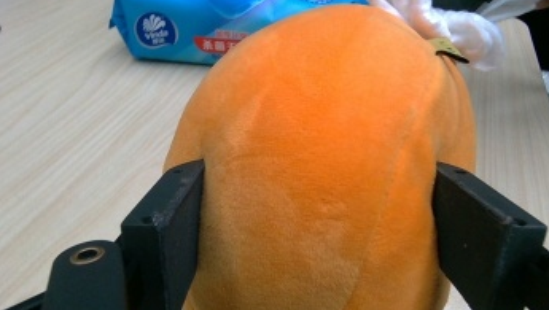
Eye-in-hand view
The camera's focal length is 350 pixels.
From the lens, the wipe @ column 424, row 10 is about 5 in away.
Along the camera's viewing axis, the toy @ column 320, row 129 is 3 in out.
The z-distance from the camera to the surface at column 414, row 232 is 3 in.
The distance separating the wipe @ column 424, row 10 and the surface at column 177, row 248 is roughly 5 in.
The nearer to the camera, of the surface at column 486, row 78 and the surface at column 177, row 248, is the surface at column 177, row 248.
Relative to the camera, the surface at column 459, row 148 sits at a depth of 4 in.
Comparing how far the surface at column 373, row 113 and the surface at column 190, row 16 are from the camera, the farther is the surface at column 190, row 16.
